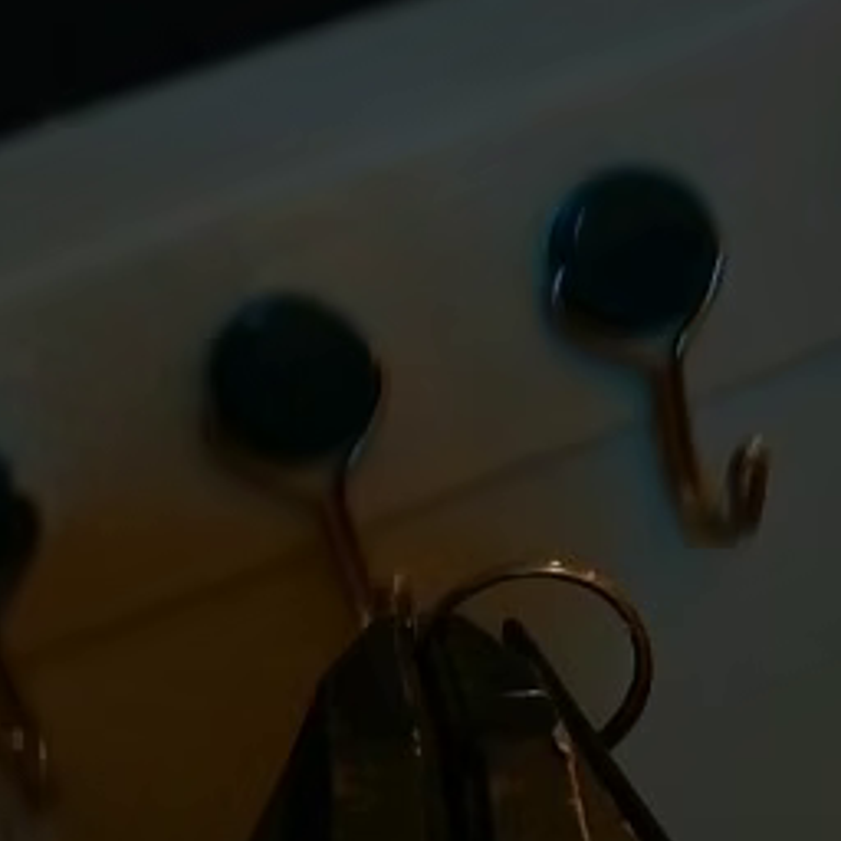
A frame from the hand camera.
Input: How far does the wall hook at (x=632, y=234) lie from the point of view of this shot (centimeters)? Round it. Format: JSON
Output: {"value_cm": 15}
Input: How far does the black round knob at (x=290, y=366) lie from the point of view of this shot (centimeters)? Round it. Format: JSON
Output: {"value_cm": 14}
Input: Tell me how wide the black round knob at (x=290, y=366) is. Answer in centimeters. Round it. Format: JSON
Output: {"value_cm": 2}
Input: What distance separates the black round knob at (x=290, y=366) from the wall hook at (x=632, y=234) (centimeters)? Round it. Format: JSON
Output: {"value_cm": 4}
